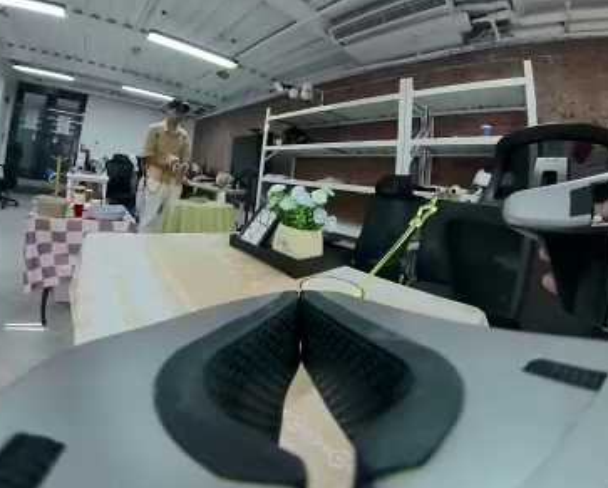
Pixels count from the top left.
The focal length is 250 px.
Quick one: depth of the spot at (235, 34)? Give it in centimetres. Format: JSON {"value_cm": 239.1}
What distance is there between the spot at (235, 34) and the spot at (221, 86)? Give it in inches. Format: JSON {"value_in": 72.0}
